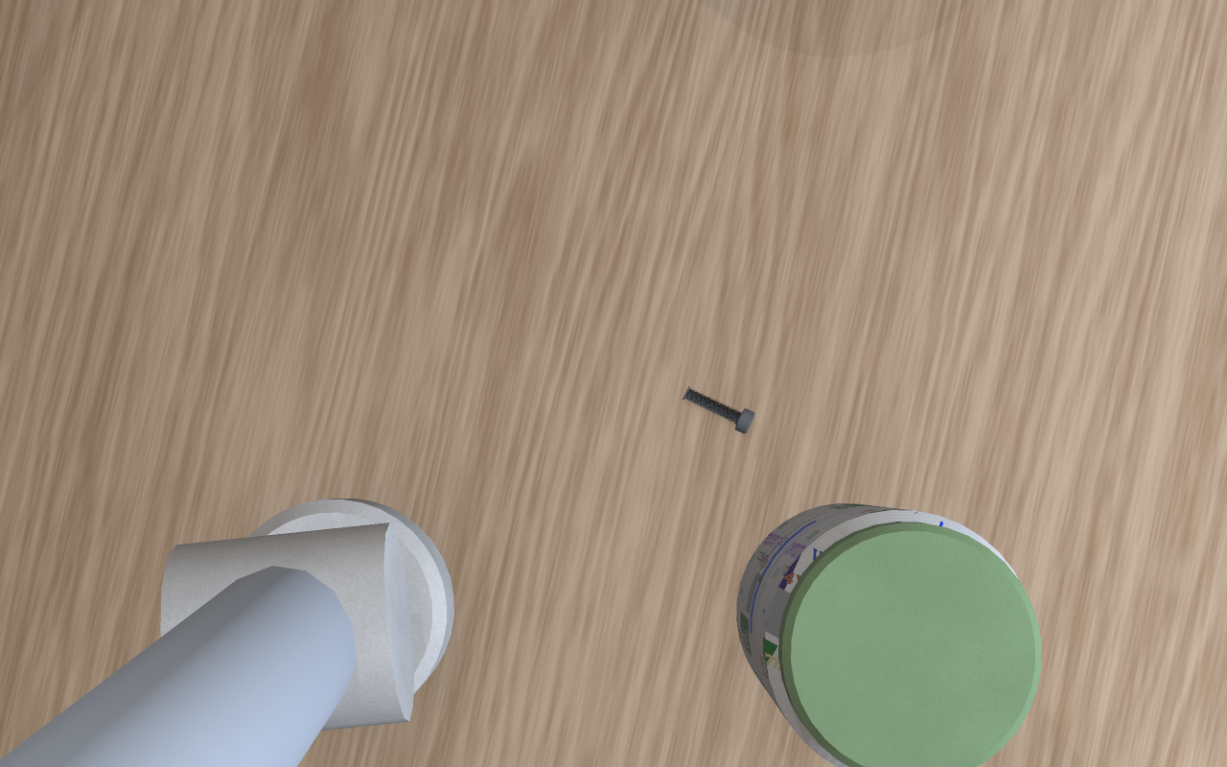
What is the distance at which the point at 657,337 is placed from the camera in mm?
619

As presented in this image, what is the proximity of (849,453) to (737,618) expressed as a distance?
6.6 centimetres

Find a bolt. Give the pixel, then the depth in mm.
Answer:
(719, 408), 612 mm

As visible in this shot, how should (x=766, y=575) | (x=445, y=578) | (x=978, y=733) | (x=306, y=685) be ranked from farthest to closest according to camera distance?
(x=445, y=578) → (x=766, y=575) → (x=978, y=733) → (x=306, y=685)

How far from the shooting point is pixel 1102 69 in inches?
24.52

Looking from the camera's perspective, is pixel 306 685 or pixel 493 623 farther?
pixel 493 623

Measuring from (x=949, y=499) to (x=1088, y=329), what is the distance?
0.07 m

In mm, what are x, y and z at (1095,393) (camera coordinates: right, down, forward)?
(157, 3, 618)

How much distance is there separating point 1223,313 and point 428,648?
27.9cm

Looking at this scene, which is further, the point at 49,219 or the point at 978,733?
the point at 49,219

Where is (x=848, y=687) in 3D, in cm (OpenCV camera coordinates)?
(5.8, 7.5, 46.9)

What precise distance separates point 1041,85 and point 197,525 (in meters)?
0.31

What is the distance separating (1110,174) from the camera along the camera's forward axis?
0.62m

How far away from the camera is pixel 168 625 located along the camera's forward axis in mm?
487

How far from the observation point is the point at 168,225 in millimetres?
621

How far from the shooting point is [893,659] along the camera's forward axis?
46.9cm

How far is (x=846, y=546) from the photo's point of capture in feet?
1.55

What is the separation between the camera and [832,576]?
47.0 centimetres
